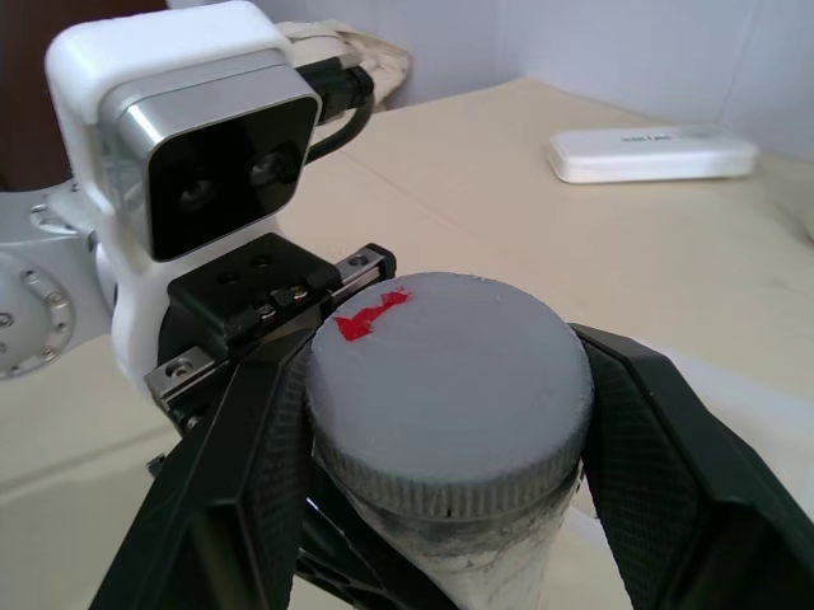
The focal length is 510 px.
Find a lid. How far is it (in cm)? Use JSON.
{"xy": [447, 381], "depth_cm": 8.3}
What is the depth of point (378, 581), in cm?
9.5
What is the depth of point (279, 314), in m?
0.128
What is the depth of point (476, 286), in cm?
10.1
